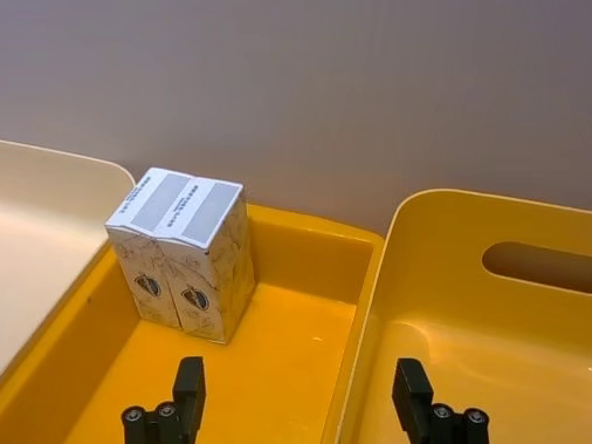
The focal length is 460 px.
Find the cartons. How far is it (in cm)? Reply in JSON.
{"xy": [181, 252], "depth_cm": 26.9}
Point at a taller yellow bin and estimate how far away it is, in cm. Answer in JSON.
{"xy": [504, 350], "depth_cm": 32.3}
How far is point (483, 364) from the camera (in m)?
0.318
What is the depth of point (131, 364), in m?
0.329
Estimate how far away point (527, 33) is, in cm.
20.7
